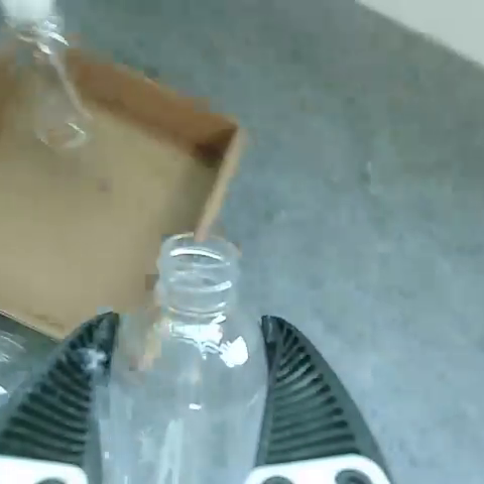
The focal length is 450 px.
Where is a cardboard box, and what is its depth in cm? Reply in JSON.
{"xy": [39, 236], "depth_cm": 28.1}
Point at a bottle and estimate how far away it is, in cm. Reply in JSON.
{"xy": [59, 115], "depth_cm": 30.1}
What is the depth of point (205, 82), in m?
0.325
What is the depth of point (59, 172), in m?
0.293
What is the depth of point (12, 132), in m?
0.294
